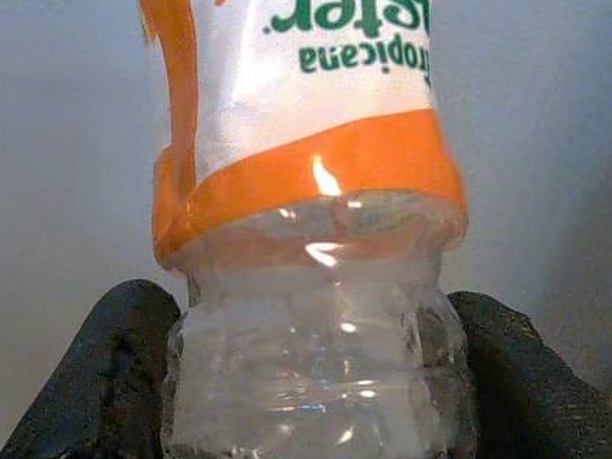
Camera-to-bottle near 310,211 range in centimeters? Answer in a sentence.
The bottle near 310,211 appears at a camera distance of 7.1 centimeters.
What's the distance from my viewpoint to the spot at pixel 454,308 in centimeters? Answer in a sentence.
The spot at pixel 454,308 sits 8.5 centimeters from the camera.
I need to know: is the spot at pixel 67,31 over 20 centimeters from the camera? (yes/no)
yes
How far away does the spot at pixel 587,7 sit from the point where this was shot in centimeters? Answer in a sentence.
The z-distance from the camera to the spot at pixel 587,7 is 29.8 centimeters.
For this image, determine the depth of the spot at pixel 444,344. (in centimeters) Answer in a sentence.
In this image, the depth of the spot at pixel 444,344 is roughly 7.8 centimeters.
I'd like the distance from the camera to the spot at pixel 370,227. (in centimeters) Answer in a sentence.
The camera is separated from the spot at pixel 370,227 by 7.4 centimeters.
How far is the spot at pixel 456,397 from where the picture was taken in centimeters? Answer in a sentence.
Measured from the camera, the spot at pixel 456,397 is 7.6 centimeters away.
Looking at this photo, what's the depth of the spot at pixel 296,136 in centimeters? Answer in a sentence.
Looking through the camera, the spot at pixel 296,136 is about 7.1 centimeters away.
